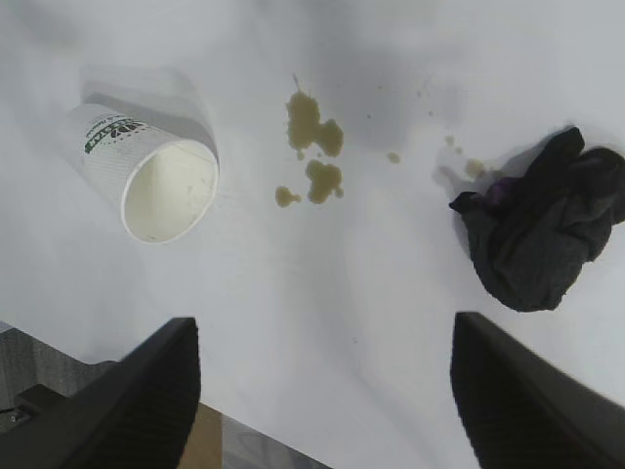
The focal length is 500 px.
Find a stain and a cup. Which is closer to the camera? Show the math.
Stain: pixel (326, 178), depth ≈ 35.3 cm
Cup: pixel (157, 176), depth ≈ 42.4 cm
Compare the depths: 35.3 < 42.4
Answer: stain
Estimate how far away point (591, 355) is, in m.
0.30
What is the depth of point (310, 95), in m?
0.34
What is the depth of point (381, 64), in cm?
31.7
